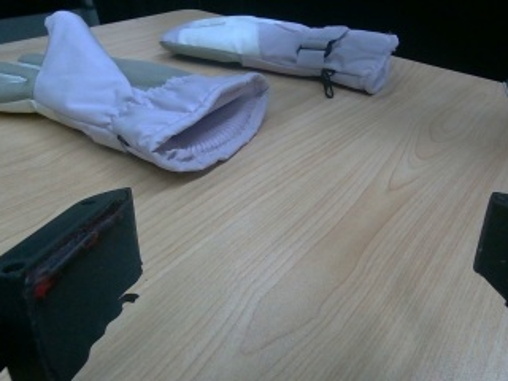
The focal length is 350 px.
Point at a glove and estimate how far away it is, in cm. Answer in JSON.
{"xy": [340, 54], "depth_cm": 31.1}
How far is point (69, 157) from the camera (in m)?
0.225
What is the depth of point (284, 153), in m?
0.237
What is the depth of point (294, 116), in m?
0.279
